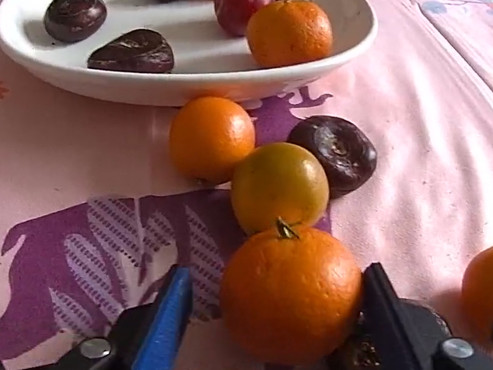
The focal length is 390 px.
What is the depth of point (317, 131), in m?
0.173
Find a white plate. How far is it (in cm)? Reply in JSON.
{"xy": [215, 61], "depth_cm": 22.1}
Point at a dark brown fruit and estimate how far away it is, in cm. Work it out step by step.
Position in the image: (348, 158)
Edge pixels: (310, 117), (363, 182)
Size in pixels = sqrt((363 - 310)^2 + (182 - 117)^2) = 84 px
Real size: about 3.8 cm
Distance = focal length * real size / size in pixels = 390 * 3.8 / 84 = 17.6 cm
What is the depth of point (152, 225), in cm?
15.0
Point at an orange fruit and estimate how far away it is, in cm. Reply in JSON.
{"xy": [288, 285], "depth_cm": 9.8}
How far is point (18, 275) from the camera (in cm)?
12.3
